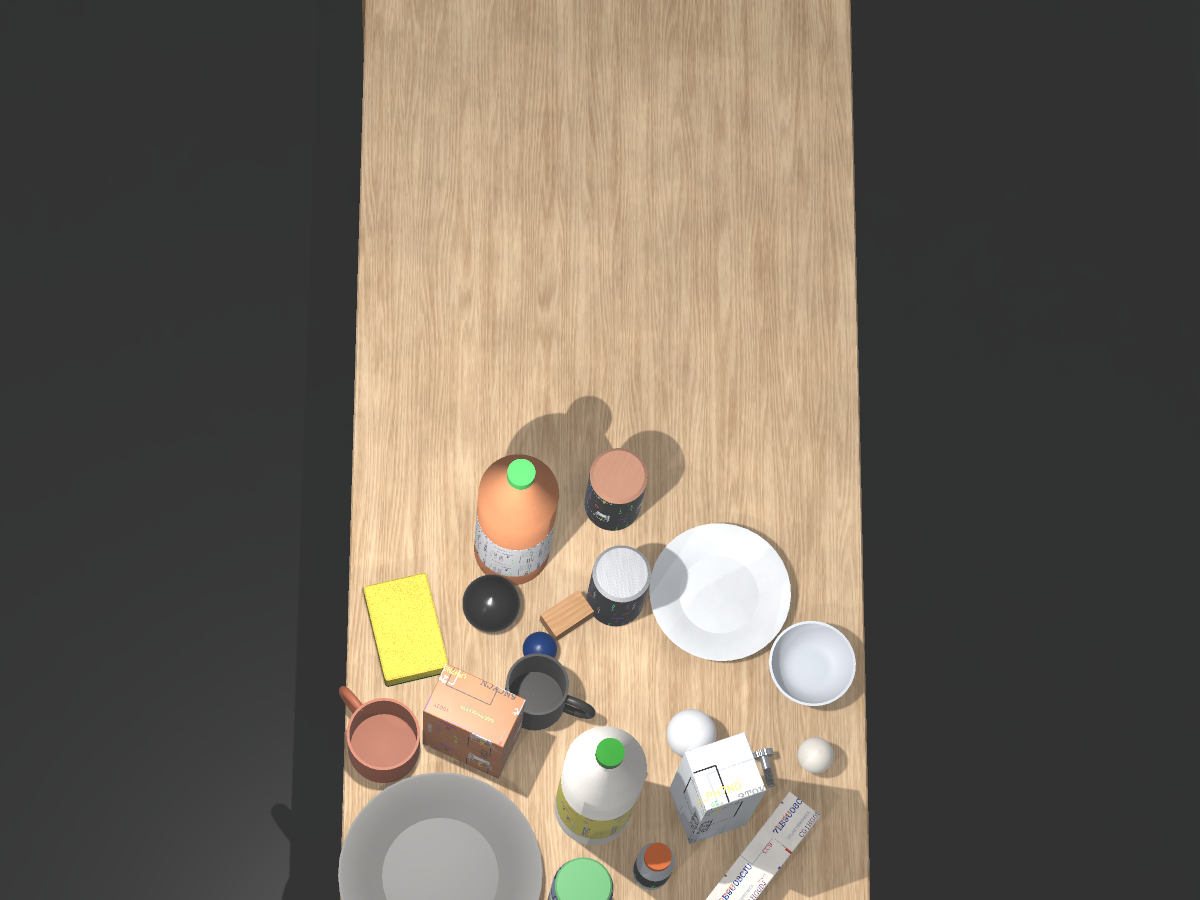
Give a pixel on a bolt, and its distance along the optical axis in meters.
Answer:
(765, 764), 3.542 meters

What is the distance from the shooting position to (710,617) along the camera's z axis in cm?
360.2

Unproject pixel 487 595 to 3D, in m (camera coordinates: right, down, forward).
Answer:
(-0.128, 0.165, 3.529)

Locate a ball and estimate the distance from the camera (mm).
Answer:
(690,731), 3507 mm

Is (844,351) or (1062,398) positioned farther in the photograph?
(1062,398)

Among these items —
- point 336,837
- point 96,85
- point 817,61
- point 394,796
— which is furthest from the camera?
point 96,85

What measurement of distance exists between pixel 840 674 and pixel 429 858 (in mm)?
517

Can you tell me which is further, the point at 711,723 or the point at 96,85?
the point at 96,85

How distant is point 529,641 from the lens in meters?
3.55

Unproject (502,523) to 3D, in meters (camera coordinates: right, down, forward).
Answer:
(-0.106, 0.080, 3.376)

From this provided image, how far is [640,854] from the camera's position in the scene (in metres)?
3.44

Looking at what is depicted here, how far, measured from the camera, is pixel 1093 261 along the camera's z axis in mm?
4738

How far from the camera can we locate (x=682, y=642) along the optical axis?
11.739 feet

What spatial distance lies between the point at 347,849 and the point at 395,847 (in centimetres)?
5.6

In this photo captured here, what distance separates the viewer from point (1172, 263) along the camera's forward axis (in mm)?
4744

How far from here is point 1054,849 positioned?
4.47 m

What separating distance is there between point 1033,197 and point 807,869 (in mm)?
1567

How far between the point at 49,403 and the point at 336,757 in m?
0.68

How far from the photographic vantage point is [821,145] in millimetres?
3788
